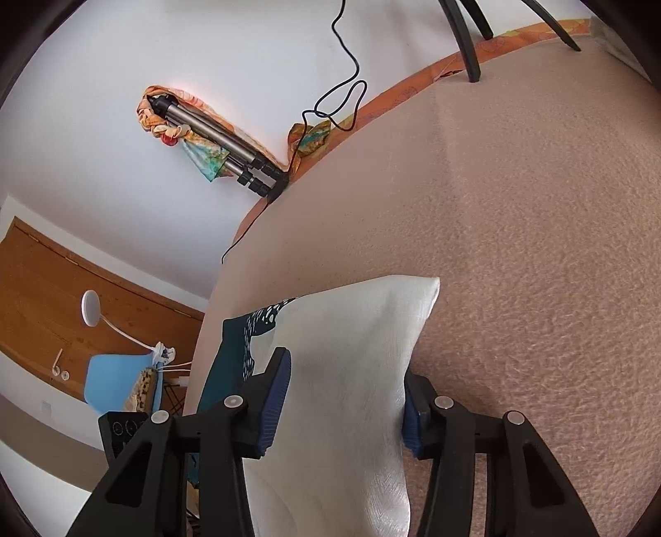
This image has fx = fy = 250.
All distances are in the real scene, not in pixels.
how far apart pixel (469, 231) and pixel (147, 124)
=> 478 mm.
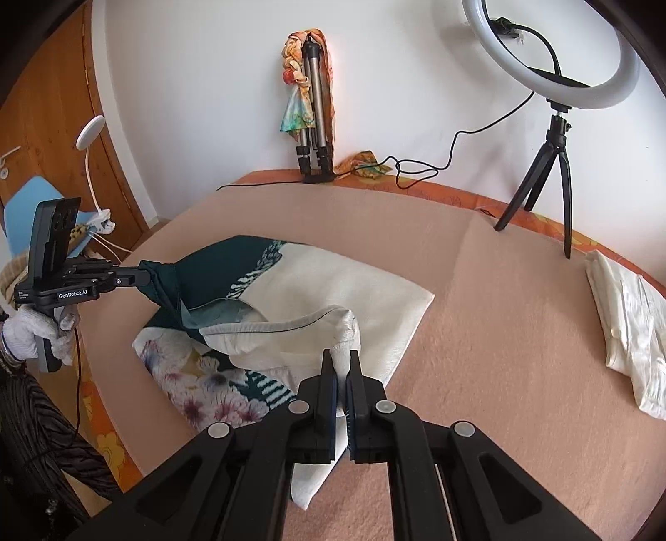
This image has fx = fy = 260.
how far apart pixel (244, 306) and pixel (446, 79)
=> 456 mm.
